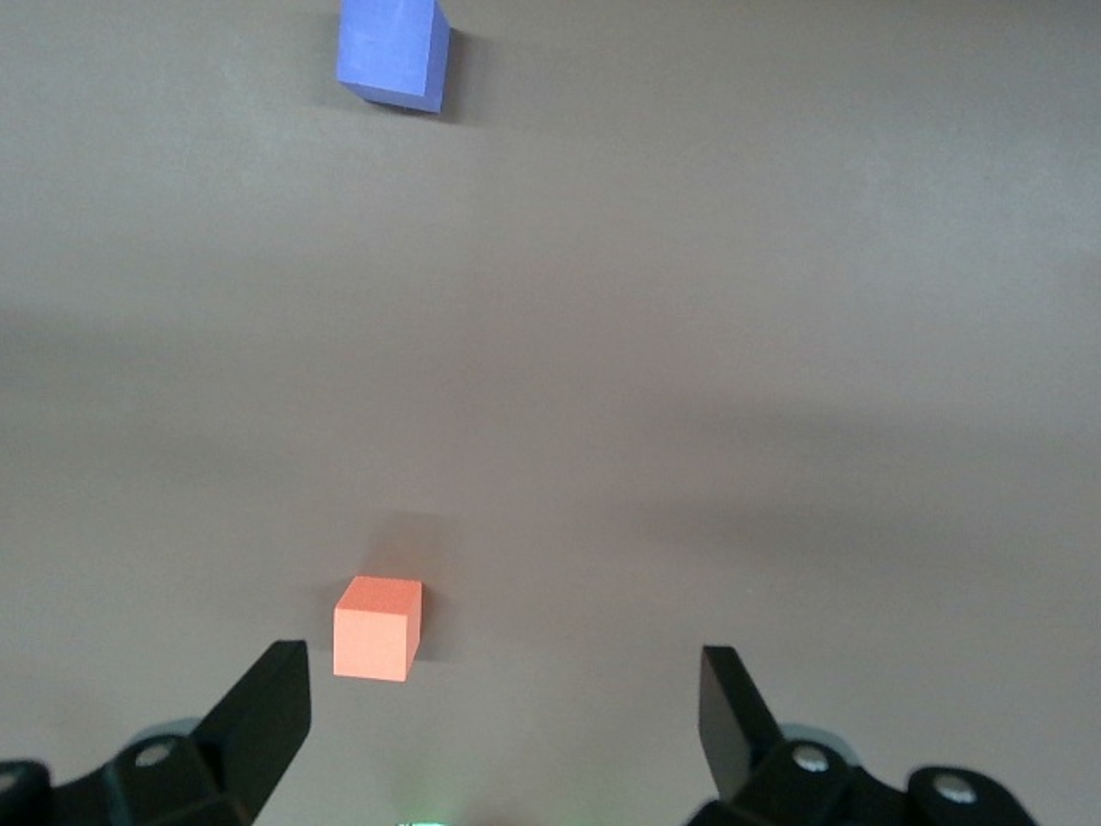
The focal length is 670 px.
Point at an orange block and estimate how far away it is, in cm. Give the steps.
Position in the image: (375, 618)
Edges: (372, 677), (380, 579)
Apparent span = √((380 − 372)² + (677 − 579)²) = 98 px
Physical span ≈ 8.1 cm
Distance from the camera = focal length × physical span / apparent span = 670 × 8.1 / 98 = 55.4 cm
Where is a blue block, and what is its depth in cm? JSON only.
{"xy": [391, 55], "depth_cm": 43.4}
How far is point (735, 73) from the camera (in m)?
0.490
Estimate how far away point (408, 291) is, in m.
0.532
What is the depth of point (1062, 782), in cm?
64.0
